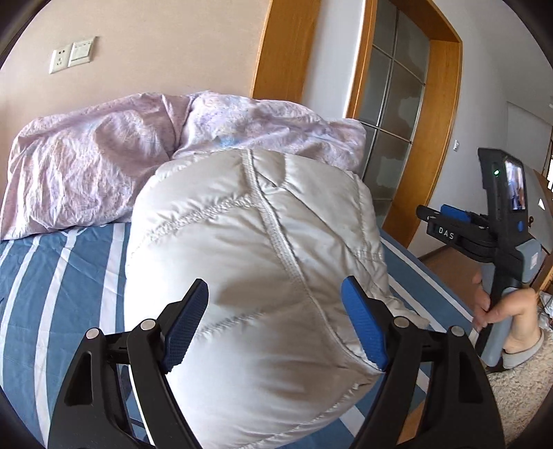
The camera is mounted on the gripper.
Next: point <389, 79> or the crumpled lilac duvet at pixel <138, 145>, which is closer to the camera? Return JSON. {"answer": "crumpled lilac duvet at pixel <138, 145>"}
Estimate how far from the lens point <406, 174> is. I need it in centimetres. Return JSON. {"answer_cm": 138.0}
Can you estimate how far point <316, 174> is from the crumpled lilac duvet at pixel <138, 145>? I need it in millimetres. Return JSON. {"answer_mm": 418}
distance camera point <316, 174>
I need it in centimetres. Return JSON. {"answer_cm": 20.6}
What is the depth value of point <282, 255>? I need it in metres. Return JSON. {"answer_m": 0.157}
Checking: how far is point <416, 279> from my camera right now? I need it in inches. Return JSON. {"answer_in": 16.5}
